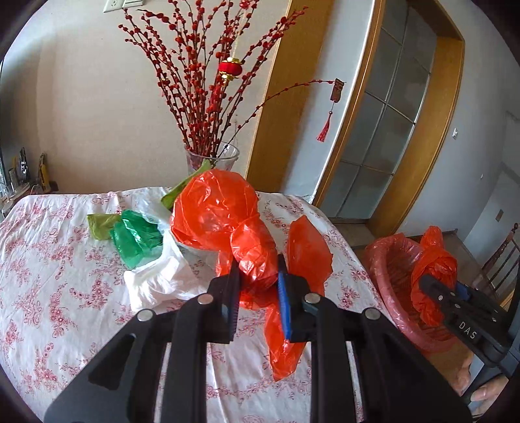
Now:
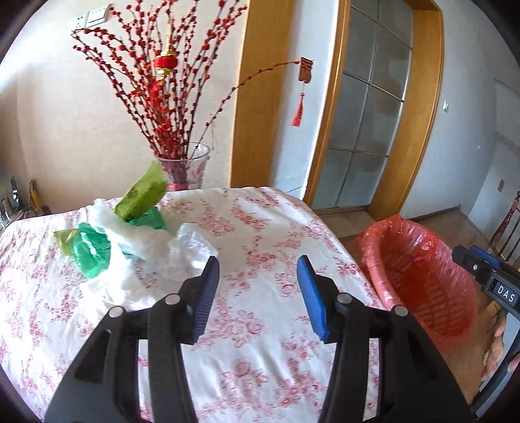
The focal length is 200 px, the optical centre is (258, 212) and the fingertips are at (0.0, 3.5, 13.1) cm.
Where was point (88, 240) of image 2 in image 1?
[132, 228]
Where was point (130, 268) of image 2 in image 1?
[184, 259]
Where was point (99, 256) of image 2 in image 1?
[144, 245]
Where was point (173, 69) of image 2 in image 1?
[237, 76]
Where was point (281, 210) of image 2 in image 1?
[306, 218]
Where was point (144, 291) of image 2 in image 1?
[195, 281]
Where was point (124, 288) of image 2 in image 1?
[177, 278]
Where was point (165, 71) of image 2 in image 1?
[228, 77]
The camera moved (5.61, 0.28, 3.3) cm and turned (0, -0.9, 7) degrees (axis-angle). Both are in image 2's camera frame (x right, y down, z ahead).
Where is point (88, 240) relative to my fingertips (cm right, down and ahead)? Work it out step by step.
Same point in image 1: (132, 228)
Lens distortion: too large to triangulate
Depth ≈ 16.2 cm
Right of the camera ≈ -19.0 cm
Down from the camera ≈ 3.2 cm
Offset = (right, down, depth) − fingertips = (-19.0, 3.2, 16.2) − (0.0, 3.5, 13.1) = (-19.0, -0.3, 3.1) cm
Between the fingers? no
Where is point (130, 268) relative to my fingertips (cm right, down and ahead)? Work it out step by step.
Same point in image 1: (184, 259)
Lens distortion: too large to triangulate
Depth ≈ 15.5 cm
Right of the camera ≈ -12.0 cm
Down from the camera ≈ 5.3 cm
Offset = (right, down, depth) − fingertips = (-12.0, 5.3, 15.5) − (0.0, 3.5, 13.1) = (-12.0, 1.8, 2.4) cm
Between the fingers? no
